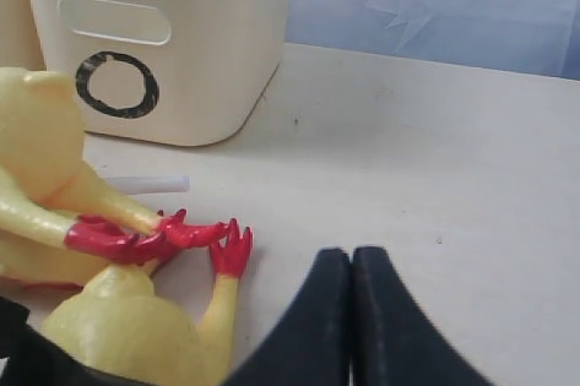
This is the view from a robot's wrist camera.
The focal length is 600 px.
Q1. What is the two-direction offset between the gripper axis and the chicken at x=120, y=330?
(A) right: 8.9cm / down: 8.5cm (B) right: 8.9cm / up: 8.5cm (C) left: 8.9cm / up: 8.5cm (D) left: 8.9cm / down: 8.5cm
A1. (D)

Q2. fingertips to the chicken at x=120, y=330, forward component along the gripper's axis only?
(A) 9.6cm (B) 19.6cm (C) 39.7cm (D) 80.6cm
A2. (A)

